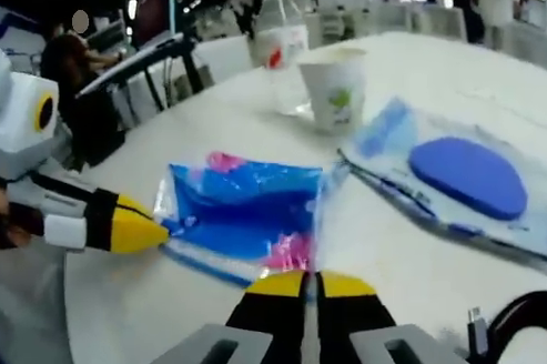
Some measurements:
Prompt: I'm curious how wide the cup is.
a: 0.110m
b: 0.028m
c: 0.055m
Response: c

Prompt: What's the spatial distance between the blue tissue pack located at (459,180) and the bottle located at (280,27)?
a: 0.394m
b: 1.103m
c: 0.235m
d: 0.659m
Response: c

